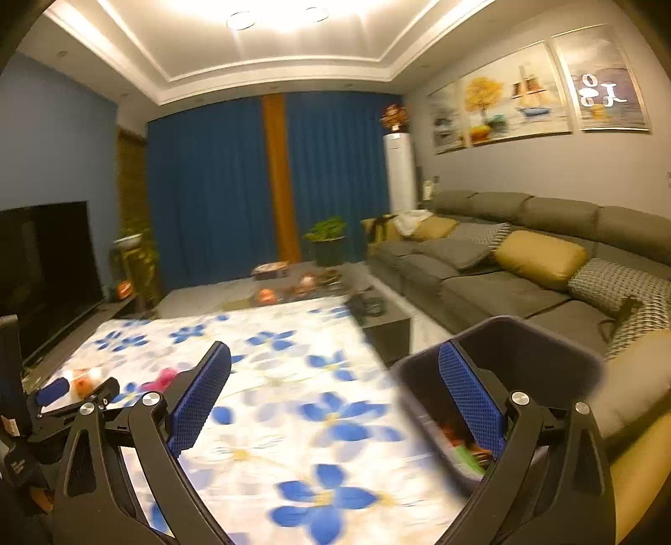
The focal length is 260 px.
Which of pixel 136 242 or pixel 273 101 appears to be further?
pixel 273 101

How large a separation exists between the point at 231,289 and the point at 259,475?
2873mm

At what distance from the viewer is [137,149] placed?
90.39 inches

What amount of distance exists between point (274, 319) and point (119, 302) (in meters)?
1.79

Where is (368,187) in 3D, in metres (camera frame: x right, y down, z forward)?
(0.459, -1.147, 3.281)

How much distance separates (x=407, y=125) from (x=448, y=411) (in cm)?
361.7

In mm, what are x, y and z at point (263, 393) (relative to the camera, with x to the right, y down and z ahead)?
(-104, 176, 347)

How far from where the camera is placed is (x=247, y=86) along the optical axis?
2331 mm

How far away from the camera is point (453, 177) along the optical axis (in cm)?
248.3

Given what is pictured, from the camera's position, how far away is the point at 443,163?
2.60 m

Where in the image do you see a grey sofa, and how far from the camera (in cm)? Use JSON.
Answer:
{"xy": [482, 296], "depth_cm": 116.7}

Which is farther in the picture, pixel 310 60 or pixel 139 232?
pixel 310 60

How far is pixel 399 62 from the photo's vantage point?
2.19 m

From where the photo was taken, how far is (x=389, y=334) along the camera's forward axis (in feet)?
3.34

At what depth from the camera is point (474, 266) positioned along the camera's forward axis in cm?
153.0

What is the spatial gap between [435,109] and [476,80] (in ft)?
2.58

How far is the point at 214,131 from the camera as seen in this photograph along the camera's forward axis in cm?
266.3
